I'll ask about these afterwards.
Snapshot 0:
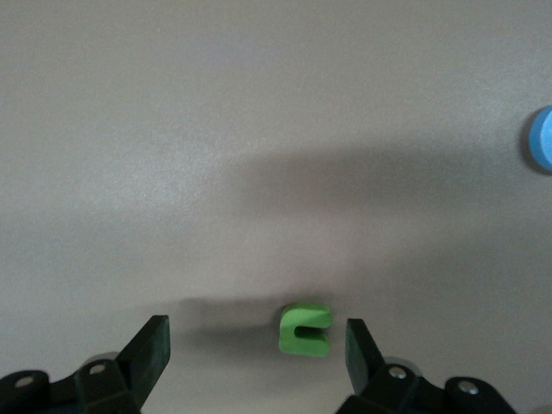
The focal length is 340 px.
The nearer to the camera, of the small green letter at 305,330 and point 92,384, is point 92,384.
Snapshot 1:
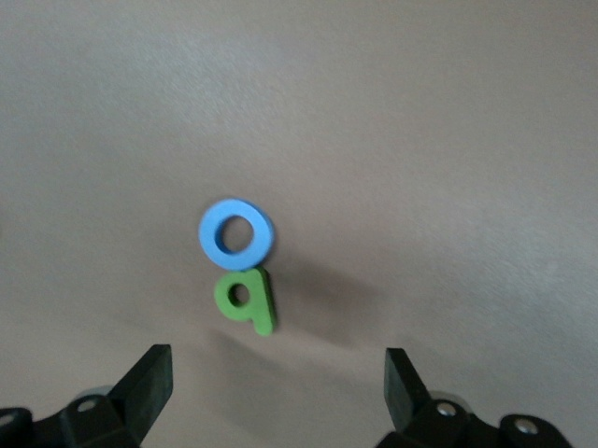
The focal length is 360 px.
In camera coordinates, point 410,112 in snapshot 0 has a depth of 154 mm.
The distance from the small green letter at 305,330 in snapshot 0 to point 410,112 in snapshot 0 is 116 mm.
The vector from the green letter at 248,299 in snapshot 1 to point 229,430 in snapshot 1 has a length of 72 mm.
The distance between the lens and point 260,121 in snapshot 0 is 158 mm.
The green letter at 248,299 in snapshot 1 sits 176 mm from the camera.
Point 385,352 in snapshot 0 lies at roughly 167 mm from the camera.
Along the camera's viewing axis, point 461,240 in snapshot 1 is 165 mm out.
